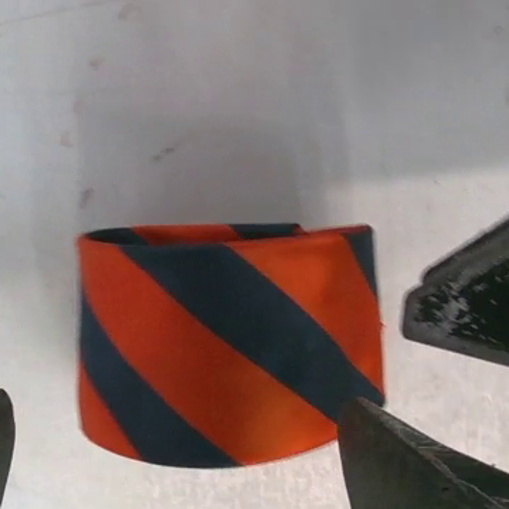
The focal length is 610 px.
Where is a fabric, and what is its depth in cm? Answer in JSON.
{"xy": [231, 309], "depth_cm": 15.9}
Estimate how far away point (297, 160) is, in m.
0.21
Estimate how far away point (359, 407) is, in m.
0.13
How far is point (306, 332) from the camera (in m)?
0.16
